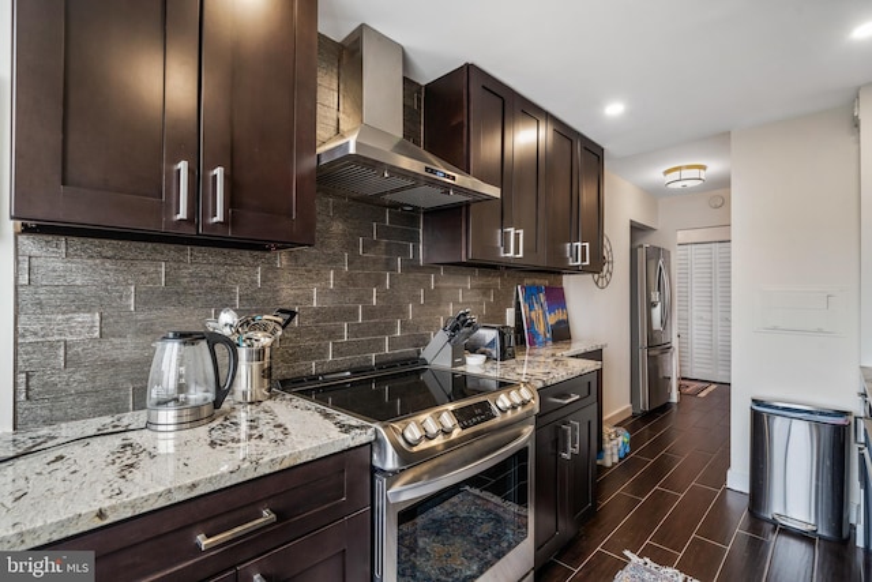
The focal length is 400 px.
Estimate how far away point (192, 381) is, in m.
1.172
